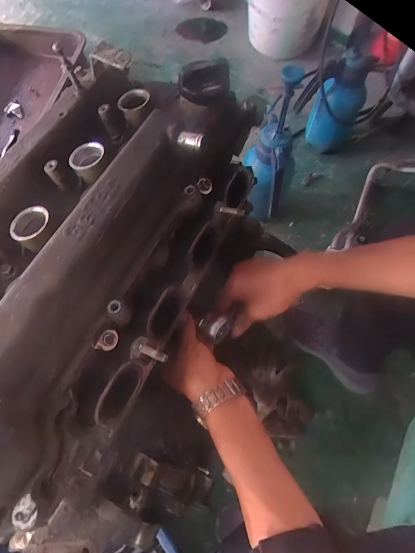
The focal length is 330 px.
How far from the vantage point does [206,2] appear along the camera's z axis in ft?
4.416

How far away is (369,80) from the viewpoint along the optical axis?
1217 mm

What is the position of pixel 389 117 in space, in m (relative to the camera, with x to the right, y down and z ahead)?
(0.583, -0.508, 1.066)

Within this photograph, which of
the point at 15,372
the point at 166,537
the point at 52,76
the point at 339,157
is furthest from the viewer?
the point at 52,76

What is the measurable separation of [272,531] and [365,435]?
54.5 centimetres

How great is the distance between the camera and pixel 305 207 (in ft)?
3.094

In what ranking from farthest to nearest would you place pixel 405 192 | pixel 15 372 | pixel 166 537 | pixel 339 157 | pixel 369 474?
pixel 339 157 → pixel 405 192 → pixel 369 474 → pixel 166 537 → pixel 15 372

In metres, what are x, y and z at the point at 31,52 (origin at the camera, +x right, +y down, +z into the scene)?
(-0.619, -0.790, 1.171)

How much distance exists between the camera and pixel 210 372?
371mm

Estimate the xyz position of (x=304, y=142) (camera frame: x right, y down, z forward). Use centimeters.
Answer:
(31.6, -43.6, 108.4)

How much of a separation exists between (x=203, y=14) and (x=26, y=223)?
4.566ft

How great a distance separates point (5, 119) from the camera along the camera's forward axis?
1.093 m

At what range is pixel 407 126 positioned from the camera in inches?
42.51

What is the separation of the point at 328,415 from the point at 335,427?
0.028 m

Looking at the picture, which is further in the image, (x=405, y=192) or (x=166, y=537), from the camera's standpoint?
(x=405, y=192)

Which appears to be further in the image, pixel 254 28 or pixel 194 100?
pixel 254 28

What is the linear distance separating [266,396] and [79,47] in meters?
1.202

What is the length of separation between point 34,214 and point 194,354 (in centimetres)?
21.8

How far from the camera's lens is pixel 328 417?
743 millimetres

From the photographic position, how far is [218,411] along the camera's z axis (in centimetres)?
33.5

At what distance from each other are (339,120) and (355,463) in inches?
34.78

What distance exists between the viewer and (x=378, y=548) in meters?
0.393

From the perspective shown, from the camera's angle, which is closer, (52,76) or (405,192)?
(405,192)
